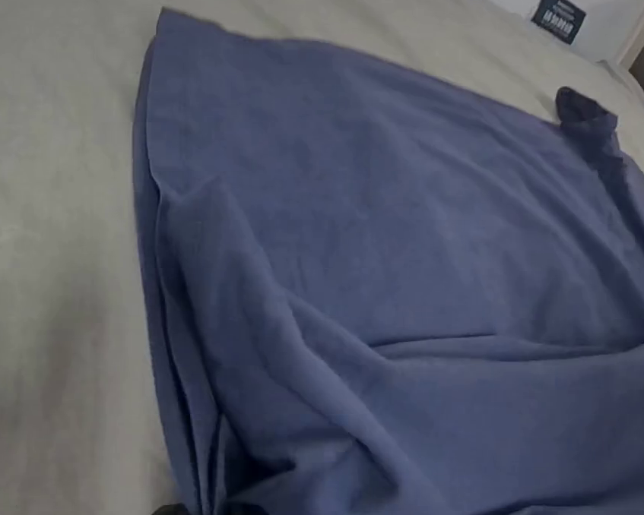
From where this photo was taken, how far away is the spot at (x=231, y=74)?
A. 3 cm
B. 26 cm
C. 6 cm
D. 13 cm
Answer:
B. 26 cm
Compute the depth of the spot at (x=156, y=80) in camera coordinates.
A. 8 cm
B. 23 cm
C. 13 cm
Answer:
B. 23 cm
What's the z-distance of the spot at (x=162, y=327) from the camera?
A. 15 cm
B. 4 cm
C. 2 cm
D. 8 cm
Answer:
A. 15 cm
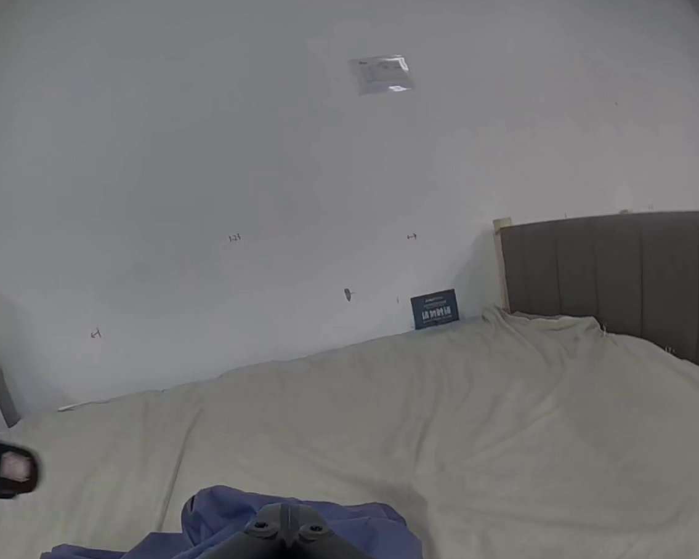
From where this photo was taken, how far away is the spot at (x=171, y=356)?
A. 114 cm
B. 11 cm
C. 24 cm
D. 52 cm
Answer:
A. 114 cm
Compute the depth of the spot at (x=485, y=213) in camera coordinates.
A. 62 cm
B. 277 cm
C. 131 cm
Answer:
C. 131 cm
What's the z-distance of the spot at (x=437, y=173) from the camera?
A. 128 cm
B. 359 cm
C. 214 cm
Answer:
A. 128 cm
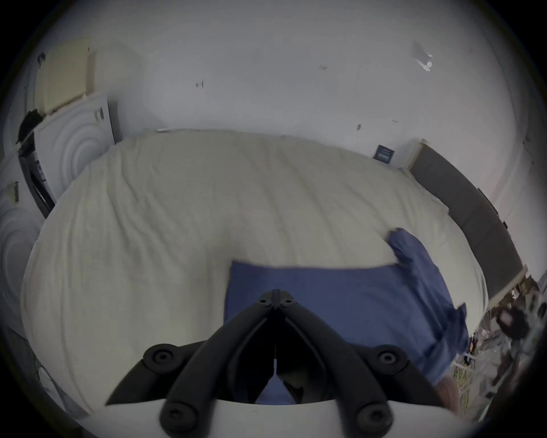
From where this photo was taken, how far away is the spot at (x=399, y=233)?
A. 37 cm
B. 65 cm
Answer:
A. 37 cm
Compute the depth of the spot at (x=205, y=352) in camera coordinates.
A. 8 cm
B. 4 cm
C. 2 cm
D. 1 cm
Answer:
B. 4 cm
What's the z-distance of the spot at (x=368, y=335) from the camera?
A. 11 cm
B. 6 cm
C. 38 cm
D. 21 cm
Answer:
D. 21 cm
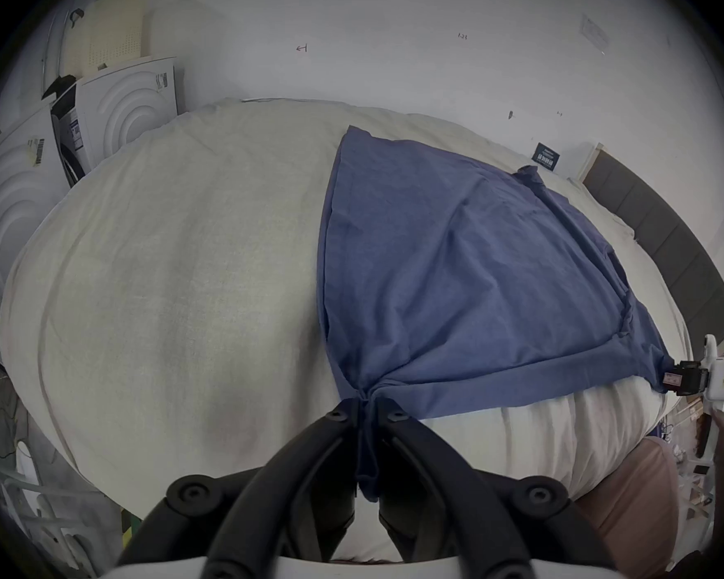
From where this photo was taken, how far away is the spot at (x=441, y=209)?
A. 24 cm
B. 36 cm
Answer:
A. 24 cm
Compute the depth of the spot at (x=226, y=139) in camera coordinates.
A. 7 cm
B. 16 cm
C. 33 cm
Answer:
C. 33 cm
What's the z-distance of the spot at (x=296, y=206) from the camera?
A. 39 cm
B. 22 cm
C. 7 cm
D. 12 cm
Answer:
B. 22 cm
